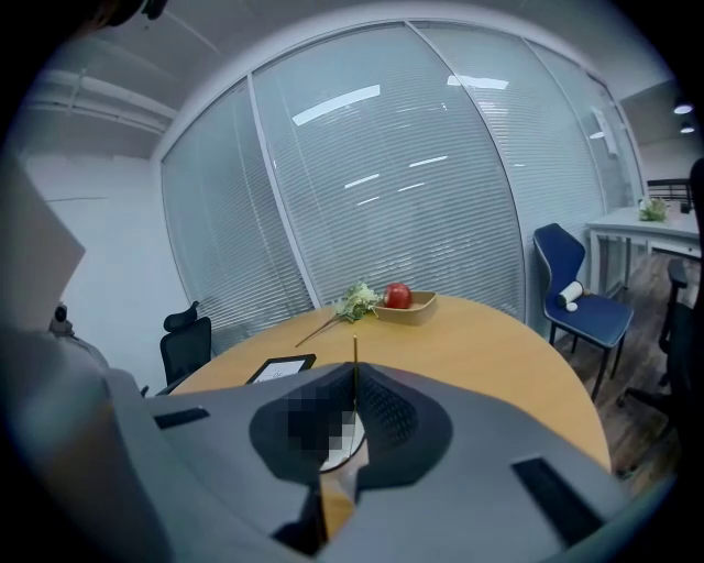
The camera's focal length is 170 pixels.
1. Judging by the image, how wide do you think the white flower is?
approximately 0.122 metres
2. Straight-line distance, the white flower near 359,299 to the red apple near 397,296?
approximately 0.138 metres
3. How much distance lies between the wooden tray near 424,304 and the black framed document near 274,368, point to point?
approximately 0.435 metres
